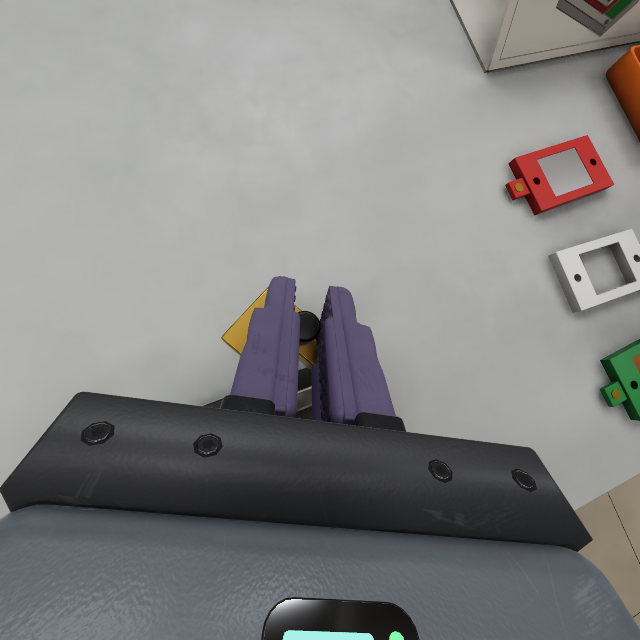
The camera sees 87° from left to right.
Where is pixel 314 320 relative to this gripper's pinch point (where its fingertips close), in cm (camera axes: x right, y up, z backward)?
(0.4, -0.5, 0.7)

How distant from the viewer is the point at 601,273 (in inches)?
11.94

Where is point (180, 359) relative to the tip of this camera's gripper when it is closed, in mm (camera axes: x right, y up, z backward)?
(-91, -33, -80)

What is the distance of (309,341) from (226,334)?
4.1 centimetres

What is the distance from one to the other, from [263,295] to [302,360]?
0.04 m

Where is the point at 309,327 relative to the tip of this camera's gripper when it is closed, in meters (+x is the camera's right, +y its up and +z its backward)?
(0.002, -0.008, 0.008)

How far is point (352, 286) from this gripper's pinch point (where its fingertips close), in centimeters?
11.6

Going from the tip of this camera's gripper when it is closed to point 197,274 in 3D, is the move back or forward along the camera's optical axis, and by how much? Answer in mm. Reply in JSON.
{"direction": "forward", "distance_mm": 92}

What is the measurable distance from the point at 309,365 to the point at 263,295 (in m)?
0.04

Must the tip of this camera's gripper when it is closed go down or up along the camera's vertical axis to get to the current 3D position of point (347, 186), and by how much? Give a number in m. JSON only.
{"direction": "up", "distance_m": 0.105}

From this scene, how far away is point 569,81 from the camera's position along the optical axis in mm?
340

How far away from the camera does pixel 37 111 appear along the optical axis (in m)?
0.25

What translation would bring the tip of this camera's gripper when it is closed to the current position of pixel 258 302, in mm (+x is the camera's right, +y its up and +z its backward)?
(-23, 3, -9)

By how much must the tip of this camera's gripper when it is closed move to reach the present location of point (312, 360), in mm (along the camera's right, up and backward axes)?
(3, -25, -8)

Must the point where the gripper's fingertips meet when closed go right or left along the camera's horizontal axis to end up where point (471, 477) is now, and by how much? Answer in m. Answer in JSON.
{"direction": "right", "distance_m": 0.035}

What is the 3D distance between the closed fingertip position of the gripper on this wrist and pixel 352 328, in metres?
0.04

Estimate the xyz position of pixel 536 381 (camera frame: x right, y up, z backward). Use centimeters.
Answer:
(17.6, -5.0, -27.3)

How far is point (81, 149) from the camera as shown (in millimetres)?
248

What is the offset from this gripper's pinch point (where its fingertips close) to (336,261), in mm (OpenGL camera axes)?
(19, 41, -111)

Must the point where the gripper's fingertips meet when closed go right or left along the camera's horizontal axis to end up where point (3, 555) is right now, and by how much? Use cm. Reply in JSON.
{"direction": "left", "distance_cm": 3.1}
